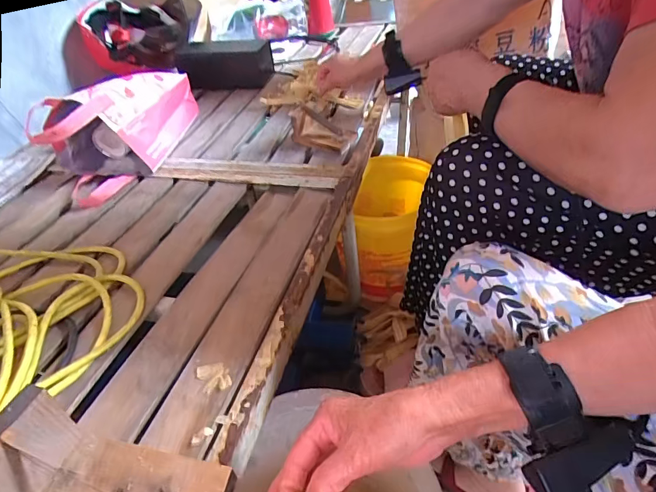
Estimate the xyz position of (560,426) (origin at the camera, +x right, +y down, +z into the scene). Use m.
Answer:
(0.156, 0.121, 0.278)

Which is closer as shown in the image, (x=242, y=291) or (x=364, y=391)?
(x=242, y=291)

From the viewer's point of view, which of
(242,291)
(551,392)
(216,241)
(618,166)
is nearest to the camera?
(551,392)

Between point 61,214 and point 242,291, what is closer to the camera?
point 242,291

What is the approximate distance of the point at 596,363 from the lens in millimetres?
271

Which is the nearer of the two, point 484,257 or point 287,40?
point 484,257

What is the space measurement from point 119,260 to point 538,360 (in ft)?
1.668

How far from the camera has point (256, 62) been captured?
0.920m

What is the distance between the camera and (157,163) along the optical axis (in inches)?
29.54

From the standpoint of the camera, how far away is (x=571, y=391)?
27.0 centimetres

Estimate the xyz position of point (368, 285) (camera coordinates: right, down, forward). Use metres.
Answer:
(0.088, 0.086, 0.904)

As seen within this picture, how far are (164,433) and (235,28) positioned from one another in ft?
3.732

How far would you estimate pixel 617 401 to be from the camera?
0.888 feet

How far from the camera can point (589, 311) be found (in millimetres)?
326

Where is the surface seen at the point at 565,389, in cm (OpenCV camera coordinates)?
(15.4, 9.3, 26.8)

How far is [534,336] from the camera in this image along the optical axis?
0.326 m

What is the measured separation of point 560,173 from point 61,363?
1.702ft

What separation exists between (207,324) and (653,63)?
457 millimetres

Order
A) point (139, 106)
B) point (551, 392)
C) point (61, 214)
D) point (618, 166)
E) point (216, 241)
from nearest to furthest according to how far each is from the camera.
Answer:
point (551, 392) → point (618, 166) → point (61, 214) → point (139, 106) → point (216, 241)

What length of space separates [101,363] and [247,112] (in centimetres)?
64.6

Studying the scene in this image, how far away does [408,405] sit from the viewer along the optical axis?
0.277 meters

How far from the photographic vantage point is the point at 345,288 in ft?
2.904

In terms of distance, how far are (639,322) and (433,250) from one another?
0.303 m
